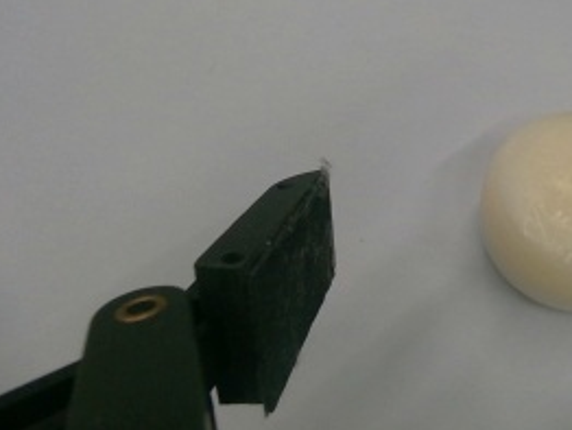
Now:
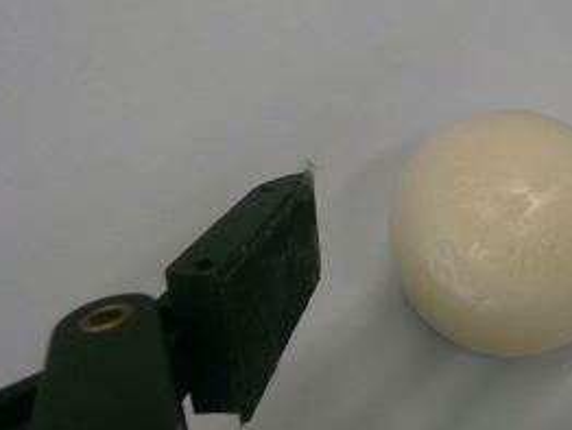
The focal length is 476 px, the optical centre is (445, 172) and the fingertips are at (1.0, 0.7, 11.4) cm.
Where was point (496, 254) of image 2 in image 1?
out of view
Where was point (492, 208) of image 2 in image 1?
[570, 186]
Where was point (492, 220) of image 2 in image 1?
out of view
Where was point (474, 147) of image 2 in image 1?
[552, 139]
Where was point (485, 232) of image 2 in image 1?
[566, 204]
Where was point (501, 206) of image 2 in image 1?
out of view
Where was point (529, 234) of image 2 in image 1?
out of view
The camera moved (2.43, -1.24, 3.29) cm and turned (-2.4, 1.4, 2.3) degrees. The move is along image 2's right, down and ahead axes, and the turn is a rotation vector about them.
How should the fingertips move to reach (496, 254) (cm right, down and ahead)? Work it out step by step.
Same point in image 1: out of view, so can't triangulate
Estimated depth ≈ 11.2 cm
Right of the camera = (x - centre x) × depth / focal length = (496 - 445) × 11.2 / 476 = 1.2 cm
Down from the camera = (y - centre y) × depth / focal length = (254 - 172) × 11.2 / 476 = 1.9 cm
Offset = (right, down, depth) - fingertips = (1.2, 1.9, 11.2) - (1.0, 0.7, 11.4) = (0.2, 1.2, -0.2) cm
Would closing now pinch that exact spot? maybe
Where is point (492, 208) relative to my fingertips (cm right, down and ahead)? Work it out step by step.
Same point in image 1: (570, 186)
Lens distortion: small
Corrected for the turn = (570, 186) rotated by (2.4, -1.4, -2.3) degrees = (558, 161)
Parallax in x = 558 - 492 = 66 px
Pixels from centre = 558 - 445 = 113 px
Depth = (focal length × move right - pixels from centre × move ahead) / parallax = (476 × 2.43 - 113 × 3.29) / 66 = (1156.68 - 371.77) / 66 = 784.91 / 66 = 11.9 cm
Right of the camera = (x - centre x) × depth / focal length = (492 - 445) × 11.9 / 476 = 1.2 cm
Down from the camera = (y - centre y) × depth / focal length = (208 - 172) × 11.9 / 476 = 0.9 cm
Offset = (right, down, depth) - fingertips = (1.2, 0.9, 11.9) - (1.0, 0.7, 11.4) = (0.2, 0.2, 0.5) cm
Would closing now pinch that exact spot? yes
